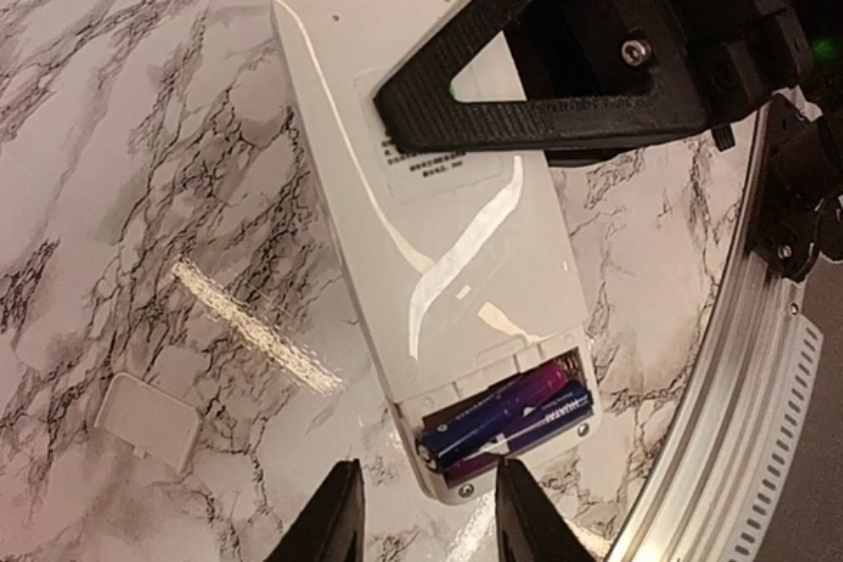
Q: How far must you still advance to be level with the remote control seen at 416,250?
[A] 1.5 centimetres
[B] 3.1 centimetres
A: B
